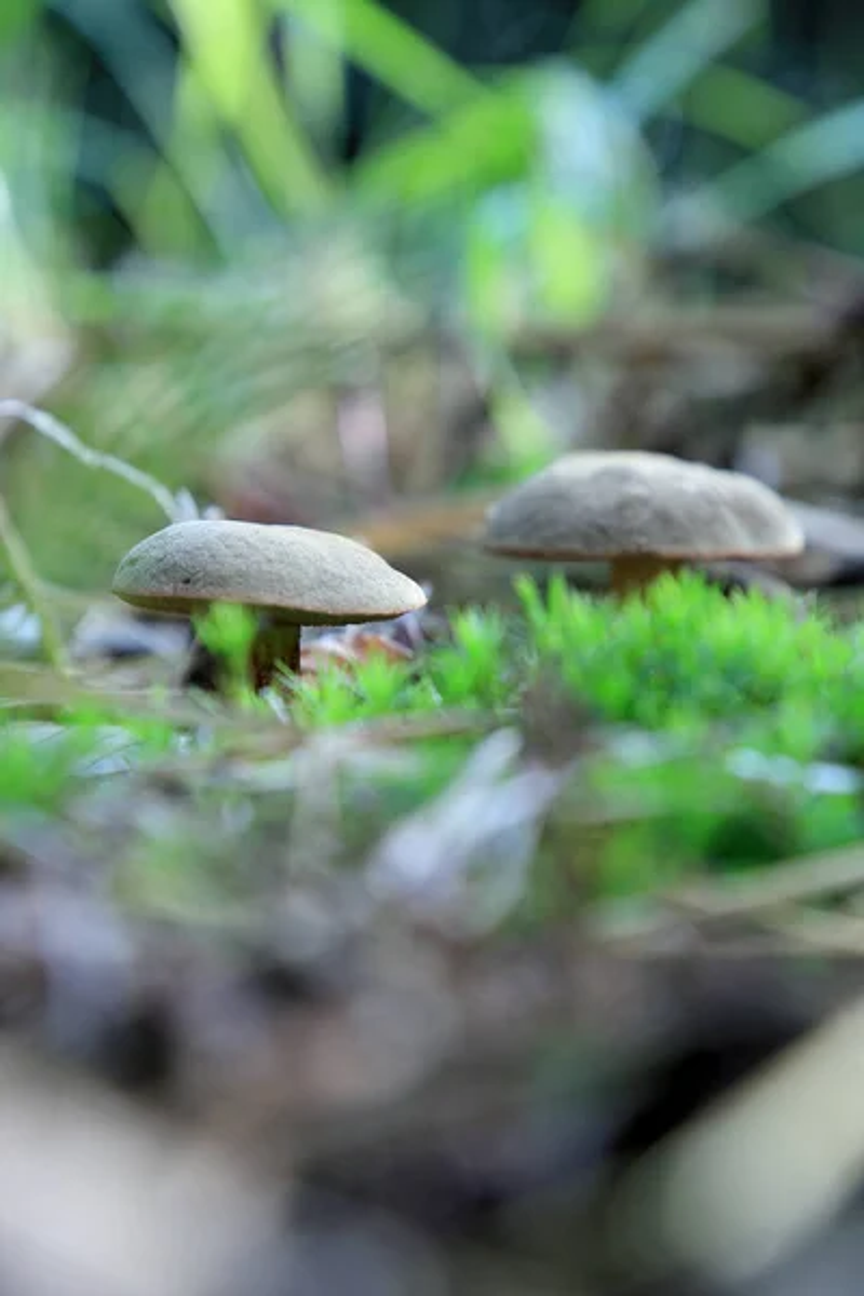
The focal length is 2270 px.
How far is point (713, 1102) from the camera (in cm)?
31.2
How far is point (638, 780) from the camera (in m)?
0.336
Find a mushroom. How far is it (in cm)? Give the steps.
Location: (640, 517)
Opposite edges: (487, 513), (798, 523)
Size in the image = sqrt((798 - 487)^2 + (523 - 513)^2) = 311 px
Real size: about 6.3 cm
Depth = focal length * real size / size in the image = 2270 * 6.3 / 311 = 46.0 cm
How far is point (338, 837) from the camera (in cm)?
33.5
